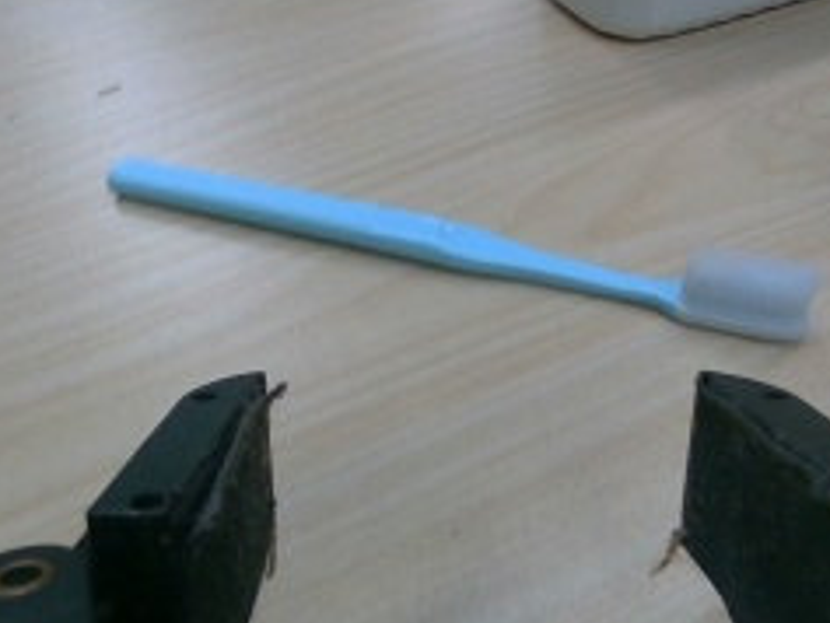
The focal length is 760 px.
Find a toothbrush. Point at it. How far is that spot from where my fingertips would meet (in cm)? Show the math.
Where the fingertips would meet: pixel (485, 422), depth ≈ 11.4 cm
Toothbrush: pixel (450, 243), depth ≈ 19.1 cm
Forward = object depth - fingertip depth = 19.1 - 11.4 = 7.7 cm
Right of the fingertips ≈ -0.2 cm
Down from the fingertips ≈ -4.0 cm
Distance = sqrt(forward^2 + right^2 + down^2) = sqrt(7.7^2 + (-0.2)^2 + (-4.0)^2) = 8.7 cm
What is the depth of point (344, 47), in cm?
28.0
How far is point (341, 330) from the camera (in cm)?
18.0
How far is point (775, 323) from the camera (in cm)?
17.0
